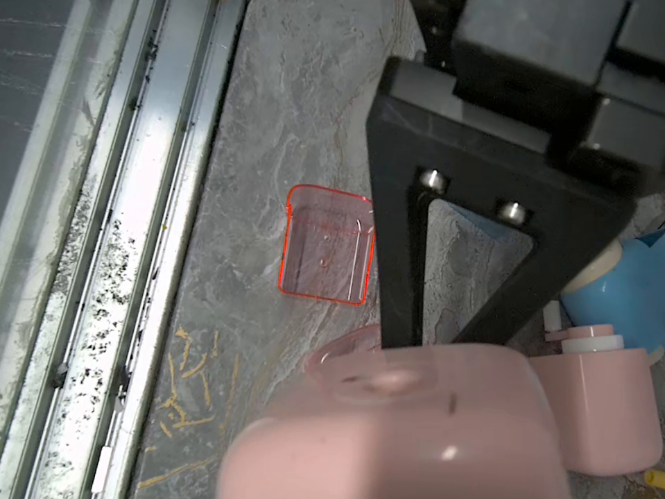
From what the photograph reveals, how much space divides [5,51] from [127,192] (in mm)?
94

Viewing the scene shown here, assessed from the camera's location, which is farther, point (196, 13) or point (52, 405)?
point (196, 13)

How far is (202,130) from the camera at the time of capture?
1.014 feet

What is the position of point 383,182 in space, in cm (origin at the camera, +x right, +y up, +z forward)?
(1.4, 1.6, 12.4)

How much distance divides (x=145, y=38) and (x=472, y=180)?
0.267 m

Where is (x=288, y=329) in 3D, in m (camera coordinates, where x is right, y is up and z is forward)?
(-0.024, -0.046, 0.290)

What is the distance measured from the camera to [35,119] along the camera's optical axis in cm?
29.5

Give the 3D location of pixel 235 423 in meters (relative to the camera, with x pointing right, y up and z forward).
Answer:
(-0.053, -0.093, 0.275)

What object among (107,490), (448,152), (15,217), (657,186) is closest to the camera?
(657,186)

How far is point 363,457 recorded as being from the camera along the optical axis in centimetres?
6.2

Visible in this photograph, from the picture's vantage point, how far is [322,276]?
0.985ft

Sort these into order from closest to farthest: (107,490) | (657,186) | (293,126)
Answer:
(657,186) < (107,490) < (293,126)

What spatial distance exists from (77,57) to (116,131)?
0.045 meters

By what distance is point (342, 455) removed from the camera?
6.3 cm

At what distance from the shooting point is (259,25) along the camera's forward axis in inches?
12.98

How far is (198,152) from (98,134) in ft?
0.172

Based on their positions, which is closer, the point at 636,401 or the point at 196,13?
the point at 636,401

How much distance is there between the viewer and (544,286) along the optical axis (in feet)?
0.389

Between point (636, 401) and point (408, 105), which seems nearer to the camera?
point (408, 105)

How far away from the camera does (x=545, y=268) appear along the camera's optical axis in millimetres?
116

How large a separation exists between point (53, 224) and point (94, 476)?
12.6 centimetres

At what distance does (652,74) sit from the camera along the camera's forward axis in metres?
0.085

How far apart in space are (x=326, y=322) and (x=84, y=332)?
0.419 feet
